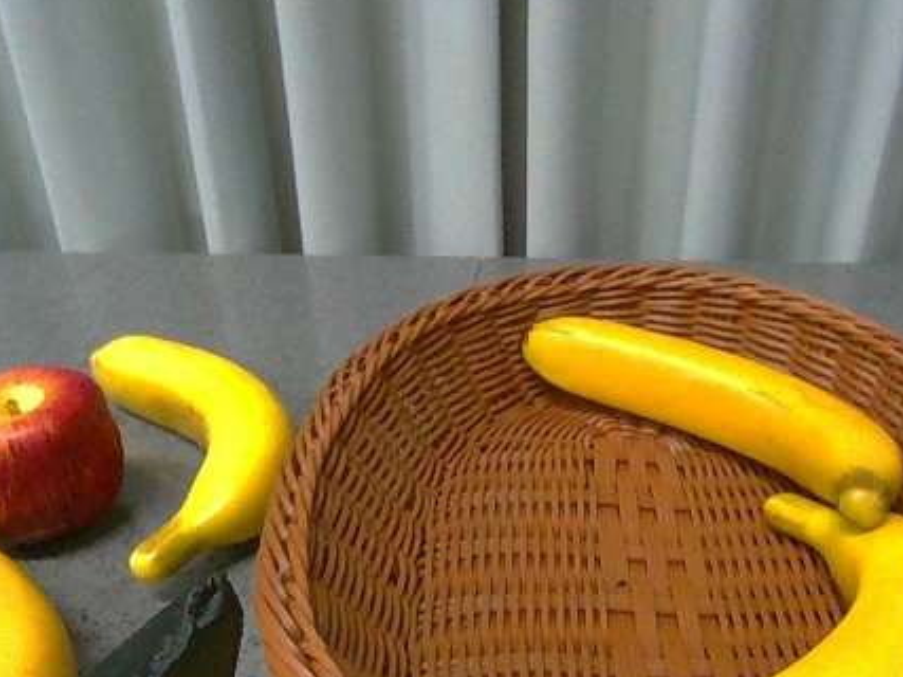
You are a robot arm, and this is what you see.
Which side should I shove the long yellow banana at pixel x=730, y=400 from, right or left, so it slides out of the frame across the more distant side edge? Right.
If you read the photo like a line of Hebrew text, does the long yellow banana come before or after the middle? Before.
